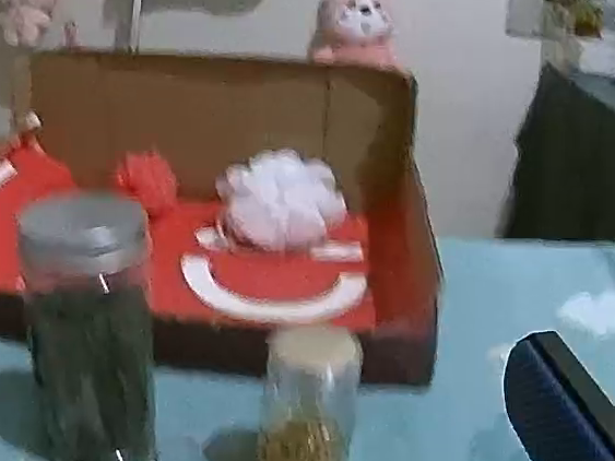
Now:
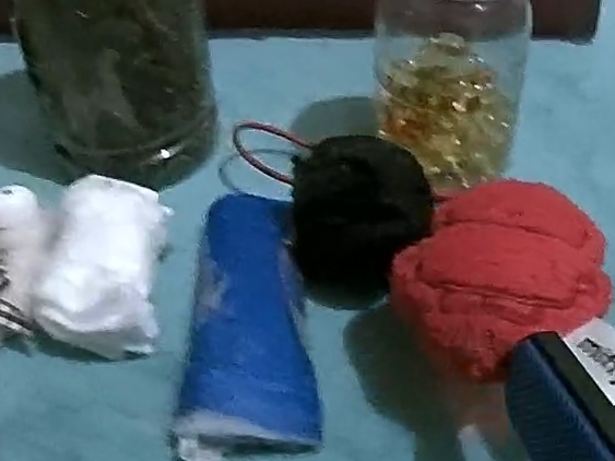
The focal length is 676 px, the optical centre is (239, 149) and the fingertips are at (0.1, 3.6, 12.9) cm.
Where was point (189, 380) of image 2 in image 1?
out of view
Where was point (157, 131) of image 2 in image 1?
[116, 440]
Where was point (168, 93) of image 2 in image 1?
[127, 423]
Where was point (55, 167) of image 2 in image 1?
[46, 450]
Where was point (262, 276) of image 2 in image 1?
out of view
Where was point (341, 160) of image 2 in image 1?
out of view
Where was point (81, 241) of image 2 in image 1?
out of view
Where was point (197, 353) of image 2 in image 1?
out of view
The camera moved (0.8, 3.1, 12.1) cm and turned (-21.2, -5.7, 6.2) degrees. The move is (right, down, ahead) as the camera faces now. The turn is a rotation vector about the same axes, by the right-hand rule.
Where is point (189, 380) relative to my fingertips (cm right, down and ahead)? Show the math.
Same point in image 1: out of view, so can't triangulate
Depth by eye: about 13.3 cm
Right of the camera: about -1.0 cm
Down from the camera: about 4.8 cm
From the fingertips = (right, down, depth) - fingertips = (-1.0, 4.8, 13.3) - (0.1, 3.6, 12.9) = (-1.1, 1.2, 0.4) cm
Between the fingers? maybe
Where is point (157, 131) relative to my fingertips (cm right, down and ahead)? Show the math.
Same point in image 1: (116, 440)
Lens distortion: too large to triangulate
Depth by eye: about 19.2 cm
Right of the camera = (x - centre x) * depth / focal length = (157 - 239) * 19.2 / 676 = -2.3 cm
Down from the camera = (y - centre y) * depth / focal length = (131 - 149) * 19.2 / 676 = -0.5 cm
From the fingertips = (right, down, depth) - fingertips = (-2.3, -0.5, 19.2) - (0.1, 3.6, 12.9) = (-2.4, -4.1, 6.3) cm
Between the fingers? no
